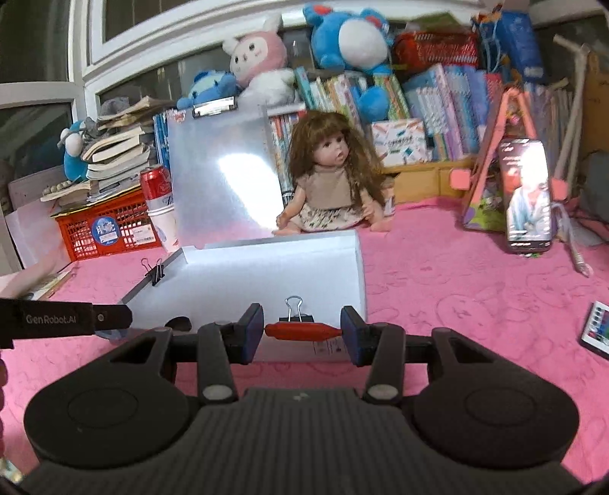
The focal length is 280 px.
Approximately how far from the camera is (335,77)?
0.57 meters

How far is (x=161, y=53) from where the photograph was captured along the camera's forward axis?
0.65 m

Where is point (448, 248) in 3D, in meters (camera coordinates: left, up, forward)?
(-0.222, -0.009, 0.386)

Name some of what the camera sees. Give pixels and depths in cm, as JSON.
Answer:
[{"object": "shallow white open box", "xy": [266, 274], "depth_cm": 39.2}, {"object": "pink embossed tabletop", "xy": [457, 286], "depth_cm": 29.6}]

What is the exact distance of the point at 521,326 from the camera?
20.8cm

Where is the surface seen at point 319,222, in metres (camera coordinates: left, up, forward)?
(-0.036, 0.038, 0.549)

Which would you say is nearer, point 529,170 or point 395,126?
point 529,170

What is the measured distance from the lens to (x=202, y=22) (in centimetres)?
59.9

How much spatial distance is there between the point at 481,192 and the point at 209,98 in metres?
0.59

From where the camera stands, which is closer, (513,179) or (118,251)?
(513,179)

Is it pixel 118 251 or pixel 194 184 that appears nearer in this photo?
pixel 194 184

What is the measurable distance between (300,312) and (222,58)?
76.3cm

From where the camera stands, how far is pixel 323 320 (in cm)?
28.5

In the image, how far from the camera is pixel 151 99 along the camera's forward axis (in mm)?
503

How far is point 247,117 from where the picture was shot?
0.55 metres

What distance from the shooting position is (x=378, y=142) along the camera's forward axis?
22.04 inches

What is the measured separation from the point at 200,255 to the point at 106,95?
77.4 cm

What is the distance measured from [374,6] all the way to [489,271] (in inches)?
29.39
